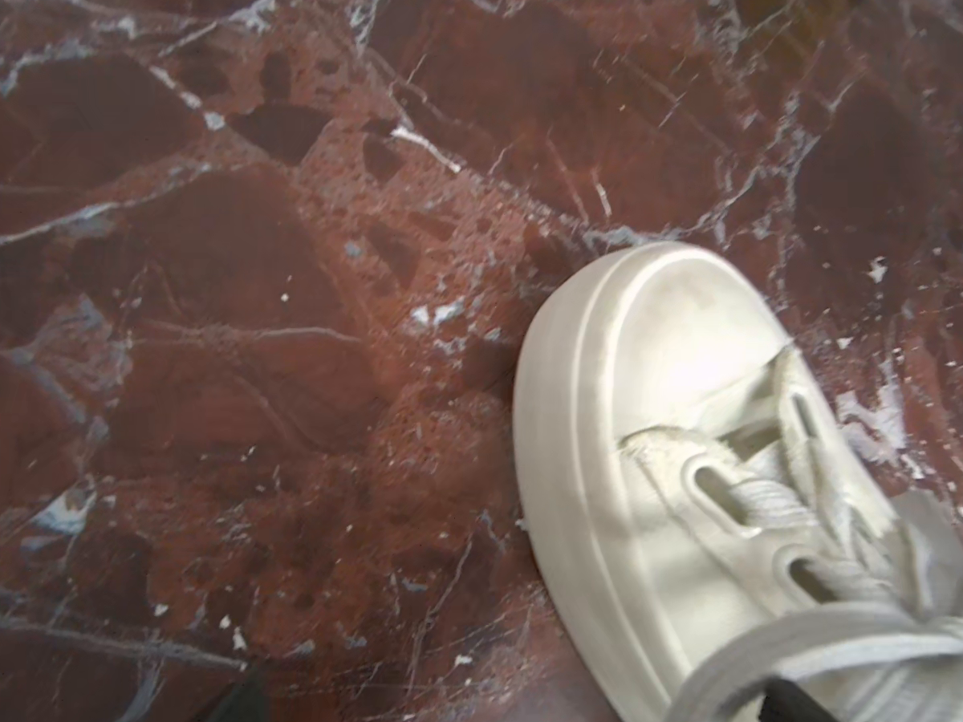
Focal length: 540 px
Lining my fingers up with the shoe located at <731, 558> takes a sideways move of 57 mm right.
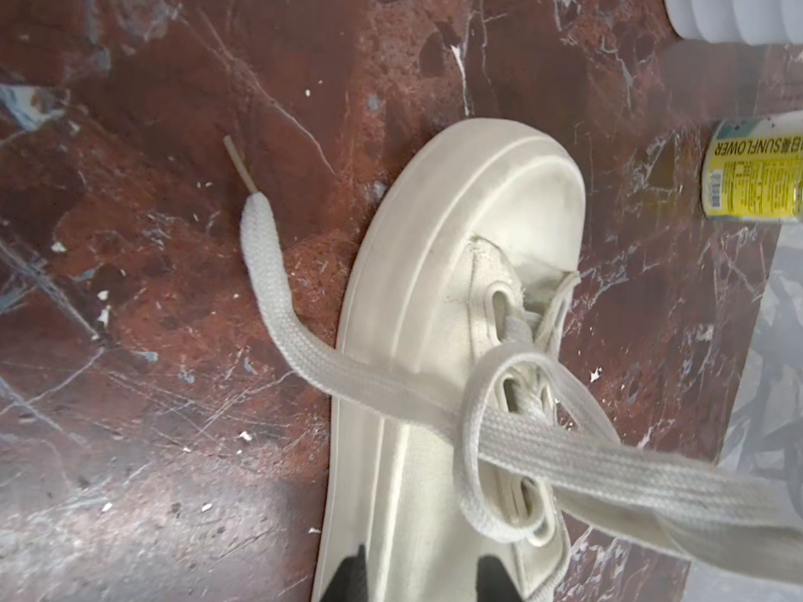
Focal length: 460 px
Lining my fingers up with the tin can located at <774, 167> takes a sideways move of 280 mm right.
